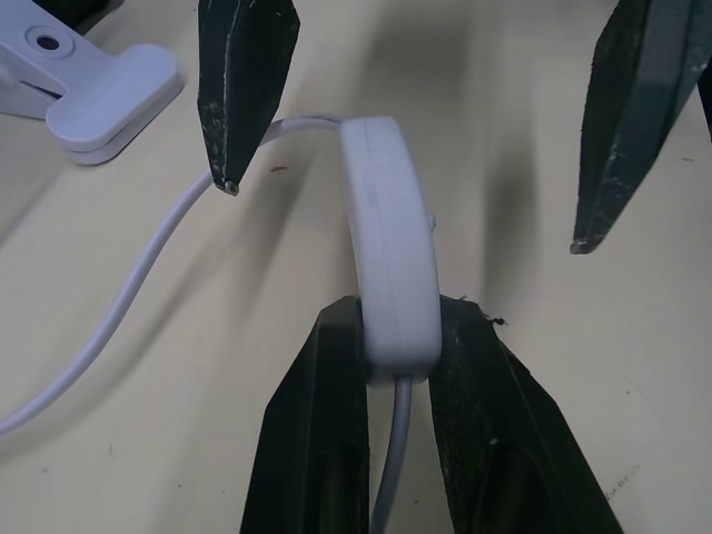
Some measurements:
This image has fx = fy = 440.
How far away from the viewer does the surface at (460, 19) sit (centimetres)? Around 23.3 centimetres
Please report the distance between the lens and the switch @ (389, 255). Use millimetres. Around 79 millimetres
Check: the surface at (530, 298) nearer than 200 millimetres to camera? Yes
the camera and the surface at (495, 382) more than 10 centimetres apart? No
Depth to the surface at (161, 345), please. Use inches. Around 5.5 inches
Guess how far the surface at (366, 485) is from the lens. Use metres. Around 0.063 metres
